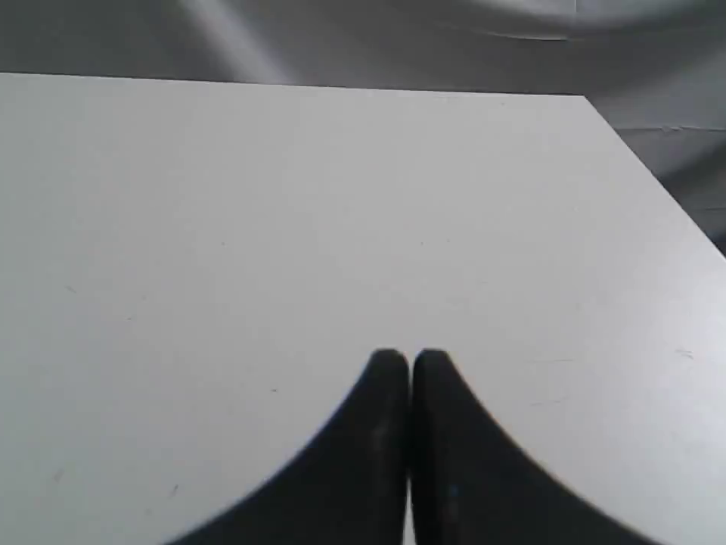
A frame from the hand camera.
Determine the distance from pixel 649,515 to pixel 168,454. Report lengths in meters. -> 0.224 meters
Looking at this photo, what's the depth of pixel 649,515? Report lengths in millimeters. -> 314 millimeters
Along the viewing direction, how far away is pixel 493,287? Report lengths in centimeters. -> 44.6 centimeters
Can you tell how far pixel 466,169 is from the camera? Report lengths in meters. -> 0.580 meters
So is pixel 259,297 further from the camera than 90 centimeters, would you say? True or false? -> false
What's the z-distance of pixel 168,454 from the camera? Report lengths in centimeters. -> 31.5 centimeters
